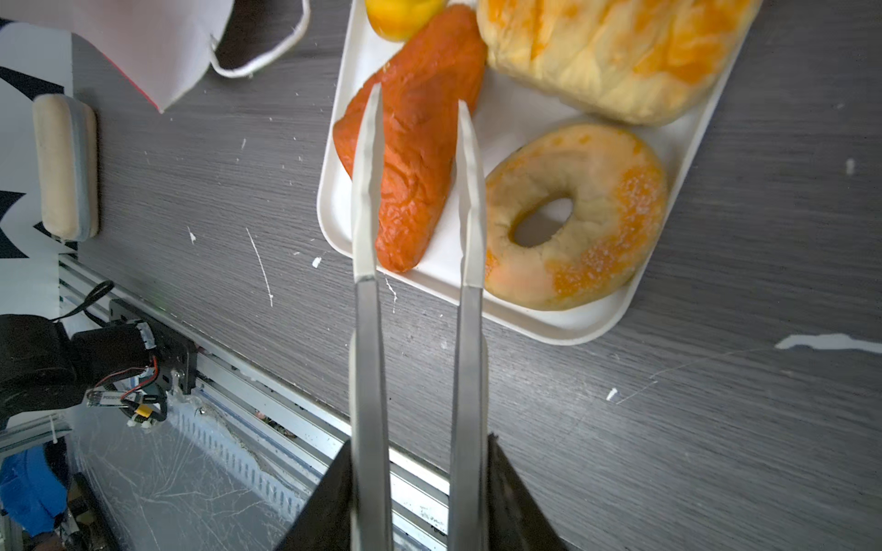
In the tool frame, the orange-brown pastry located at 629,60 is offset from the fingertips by 3.4 inches to the right, 4.1 inches up and 3.4 inches forward.
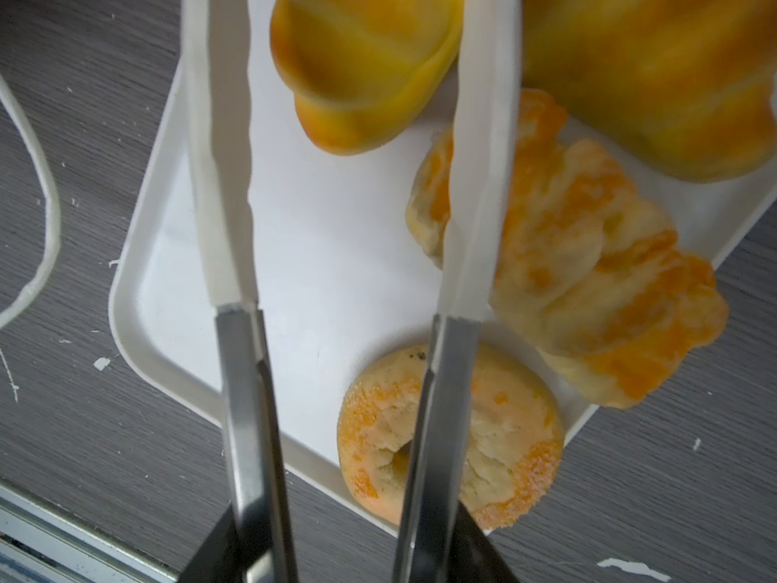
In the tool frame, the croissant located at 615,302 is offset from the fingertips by 3.3 inches to the right, 1.3 inches up and 1.6 inches forward.
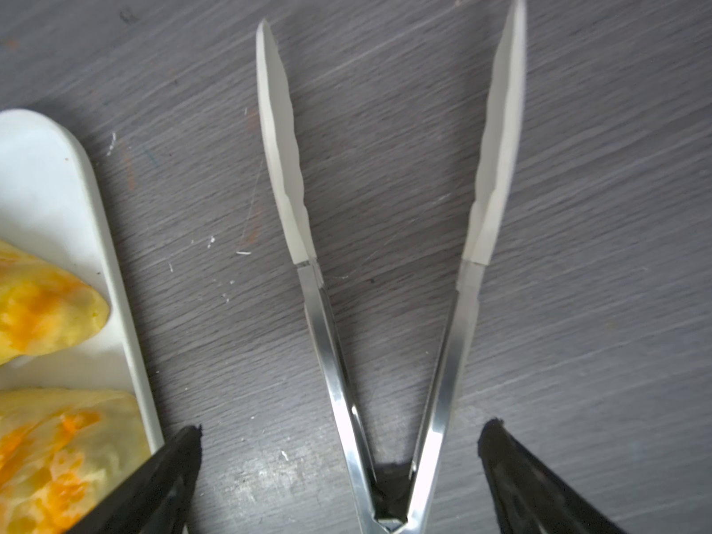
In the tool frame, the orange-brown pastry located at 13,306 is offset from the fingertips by 5.7 inches to the left, 0.5 inches up and 2.1 inches forward.
